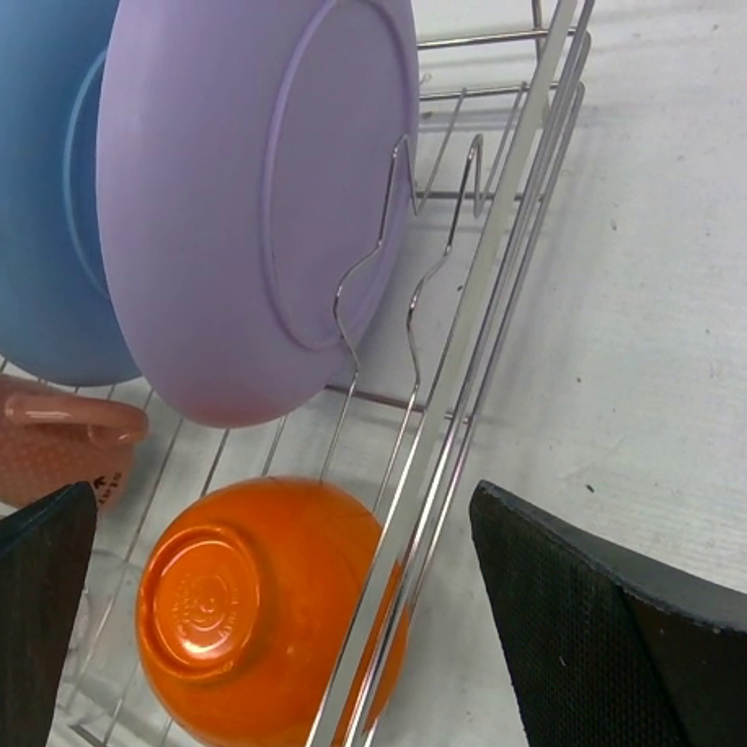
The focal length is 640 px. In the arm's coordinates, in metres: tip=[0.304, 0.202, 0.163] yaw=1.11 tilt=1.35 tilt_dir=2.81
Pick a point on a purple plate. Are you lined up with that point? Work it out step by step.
Purple plate: pixel (255, 118)
Going straight down, the gripper lands at: (457, 577)
Gap right in the picture: about 0.005 m, ignoring height (the point only appears left of the landing spot because of the viewpoint)
Gap up in the picture: about 0.093 m
Picture right, in the arm's axes = (cos(yaw), sin(yaw)) = (cos(1.11), sin(1.11)) = (0.445, 0.896)
Picture up, in the arm's axes = (-sin(yaw), cos(yaw)) = (-0.896, 0.445)
Move = gap right * picture right + gap up * picture up = 0.005 * (0.445, 0.896) + 0.093 * (-0.896, 0.445) = (-0.081, 0.046) m
Target = tip + move = (0.304, 0.202) + (-0.081, 0.046) = (0.223, 0.248) m
Distance to move = sqrt((-0.081)^2 + 0.046^2) = 0.093 m
Lined up (within 0.02 m)? 0.093 >= 0.02, so no
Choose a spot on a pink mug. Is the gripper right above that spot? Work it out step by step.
Pink mug: pixel (15, 439)
Going straight down, the gripper lands at: (457, 577)
Gap right in the picture: about -0.164 m
Gap up in the picture: about 0.058 m
Picture right, in the arm's axes = (cos(yaw), sin(yaw)) = (cos(1.11), sin(1.11)) = (0.445, 0.896)
Picture up, in the arm's axes = (-sin(yaw), cos(yaw)) = (-0.896, 0.445)
Move = gap right * picture right + gap up * picture up = -0.164 * (0.445, 0.896) + 0.058 * (-0.896, 0.445) = (-0.125, -0.121) m
Target = tip + move = (0.304, 0.202) + (-0.125, -0.121) = (0.179, 0.081) m
Distance to move = sqrt((-0.125)^2 + (-0.121)^2) = 0.174 m
Lined up (within 0.02 m)? 0.174 >= 0.02, so no
